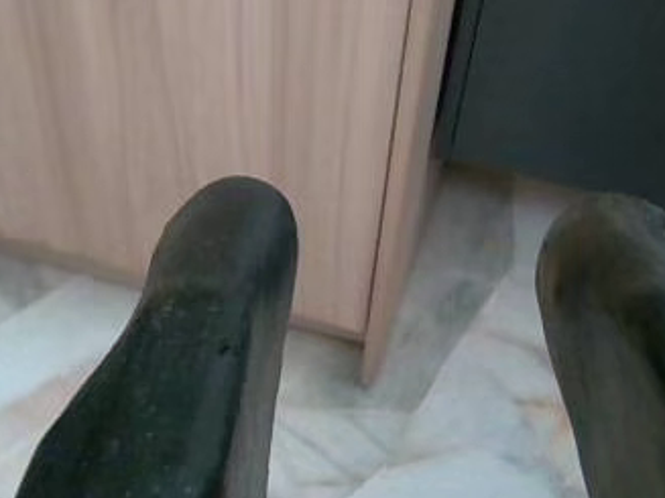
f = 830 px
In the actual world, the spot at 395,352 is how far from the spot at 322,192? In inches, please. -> 11.6in
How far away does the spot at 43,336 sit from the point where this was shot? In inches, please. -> 38.0in
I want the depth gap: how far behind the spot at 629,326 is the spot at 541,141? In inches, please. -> 30.4in
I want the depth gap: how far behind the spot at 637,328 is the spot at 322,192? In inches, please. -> 27.0in
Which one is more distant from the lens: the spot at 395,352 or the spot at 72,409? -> the spot at 395,352
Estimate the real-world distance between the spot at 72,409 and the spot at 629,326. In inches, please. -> 2.0in
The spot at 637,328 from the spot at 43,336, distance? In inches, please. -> 38.0in
